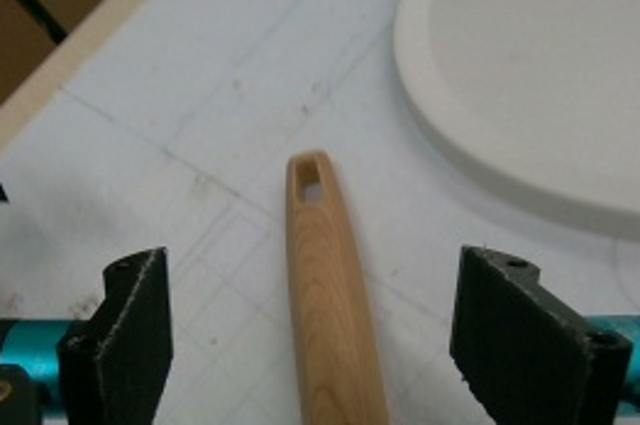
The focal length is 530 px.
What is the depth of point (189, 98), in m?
0.274
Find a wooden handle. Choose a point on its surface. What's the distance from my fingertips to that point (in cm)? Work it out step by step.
Where the fingertips would meet: pixel (300, 296), depth ≈ 11.2 cm
Wooden handle: pixel (333, 340), depth ≈ 14.7 cm
Forward = object depth - fingertip depth = 14.7 - 11.2 = 3.5 cm
Right of the fingertips ≈ 1.2 cm
Down from the fingertips ≈ 1.4 cm
Total distance = √(forward² + right² + down²) = √(3.5² + 1.2² + 1.4²) = 4.0 cm
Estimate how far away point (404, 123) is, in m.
0.199
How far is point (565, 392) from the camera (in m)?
0.068
